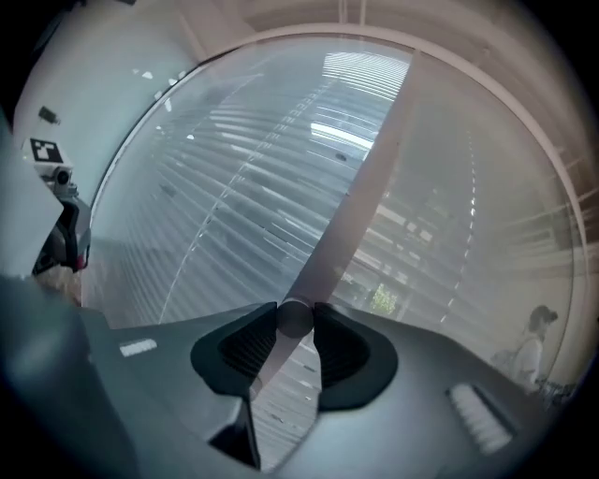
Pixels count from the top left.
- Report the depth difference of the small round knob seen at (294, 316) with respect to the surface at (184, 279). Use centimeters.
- approximately -8.2 cm
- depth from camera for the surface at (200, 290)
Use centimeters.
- approximately 17.1 cm
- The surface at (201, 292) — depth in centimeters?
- approximately 17.0 cm
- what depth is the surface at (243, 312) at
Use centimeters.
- approximately 7.6 cm
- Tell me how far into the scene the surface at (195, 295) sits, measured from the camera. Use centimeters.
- approximately 17.0 cm
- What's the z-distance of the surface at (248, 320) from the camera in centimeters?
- approximately 7.0 cm
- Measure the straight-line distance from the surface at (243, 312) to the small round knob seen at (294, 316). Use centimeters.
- approximately 3.7 cm
